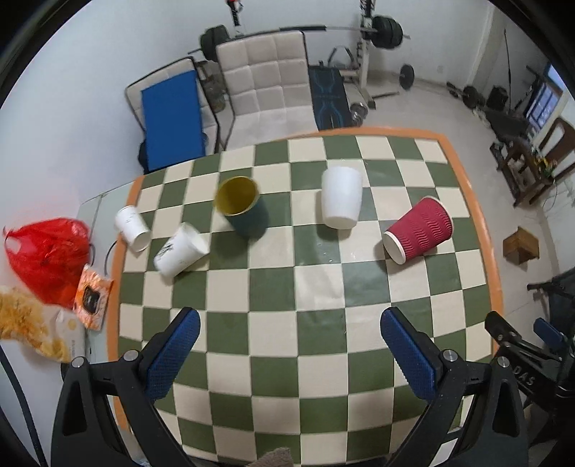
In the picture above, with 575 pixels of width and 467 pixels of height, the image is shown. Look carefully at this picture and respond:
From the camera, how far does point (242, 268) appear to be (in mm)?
396

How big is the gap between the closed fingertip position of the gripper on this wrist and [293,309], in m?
0.242

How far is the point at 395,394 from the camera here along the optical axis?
287 mm

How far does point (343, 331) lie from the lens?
34.0 centimetres

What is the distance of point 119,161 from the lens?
770 mm

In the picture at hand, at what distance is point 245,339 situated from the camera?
351 mm

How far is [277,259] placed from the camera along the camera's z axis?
394 mm

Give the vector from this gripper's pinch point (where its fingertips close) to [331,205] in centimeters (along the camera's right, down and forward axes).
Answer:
(6.9, -9.9, 22.4)

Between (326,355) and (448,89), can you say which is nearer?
(326,355)

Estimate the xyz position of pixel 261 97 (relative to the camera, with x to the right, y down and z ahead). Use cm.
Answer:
(-14.1, -73.2, 92.3)

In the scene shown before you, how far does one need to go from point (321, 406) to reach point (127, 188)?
0.730 metres

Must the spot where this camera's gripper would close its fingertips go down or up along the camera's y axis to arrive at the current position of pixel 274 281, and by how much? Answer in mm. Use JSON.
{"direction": "down", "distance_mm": 29}

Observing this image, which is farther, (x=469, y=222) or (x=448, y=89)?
(x=448, y=89)

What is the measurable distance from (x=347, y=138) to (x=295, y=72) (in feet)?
2.119

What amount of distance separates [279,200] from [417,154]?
0.359m

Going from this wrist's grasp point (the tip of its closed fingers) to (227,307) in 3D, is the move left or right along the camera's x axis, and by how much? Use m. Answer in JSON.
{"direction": "left", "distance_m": 0.111}

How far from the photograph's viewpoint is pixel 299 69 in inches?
30.99

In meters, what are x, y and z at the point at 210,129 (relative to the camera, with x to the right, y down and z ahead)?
(-0.408, -0.595, 0.984)

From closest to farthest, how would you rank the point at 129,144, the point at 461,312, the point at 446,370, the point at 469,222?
the point at 446,370
the point at 461,312
the point at 469,222
the point at 129,144

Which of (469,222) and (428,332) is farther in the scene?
(469,222)

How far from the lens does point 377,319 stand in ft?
1.114

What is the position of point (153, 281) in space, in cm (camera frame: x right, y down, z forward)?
(-29.0, 7.9, 40.6)

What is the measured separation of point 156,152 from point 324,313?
999 mm

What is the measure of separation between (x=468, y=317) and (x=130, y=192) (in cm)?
88.2

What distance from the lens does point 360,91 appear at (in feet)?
5.329

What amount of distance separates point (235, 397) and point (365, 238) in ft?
1.224

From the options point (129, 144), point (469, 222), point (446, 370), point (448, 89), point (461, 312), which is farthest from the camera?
point (448, 89)
